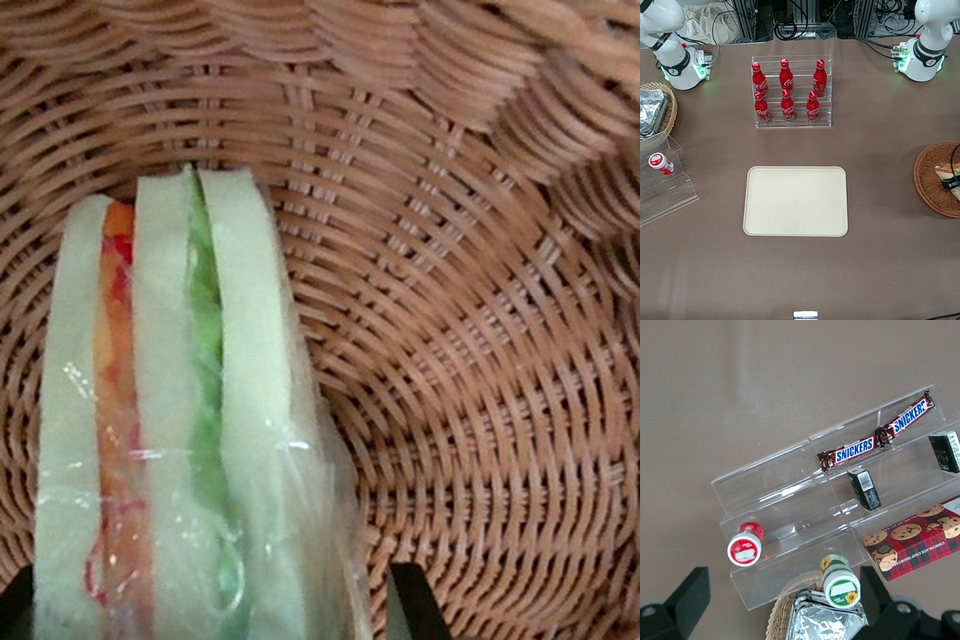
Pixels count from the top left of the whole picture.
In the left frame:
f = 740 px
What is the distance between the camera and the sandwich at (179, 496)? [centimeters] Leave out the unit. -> 13.0
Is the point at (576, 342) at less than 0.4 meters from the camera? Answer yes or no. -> Yes
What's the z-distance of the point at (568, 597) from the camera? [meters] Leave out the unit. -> 0.210
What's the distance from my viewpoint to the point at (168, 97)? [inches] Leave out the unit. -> 6.6
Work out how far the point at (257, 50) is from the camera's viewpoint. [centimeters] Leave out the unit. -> 15.9
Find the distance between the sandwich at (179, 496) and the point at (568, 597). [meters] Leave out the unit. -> 0.134
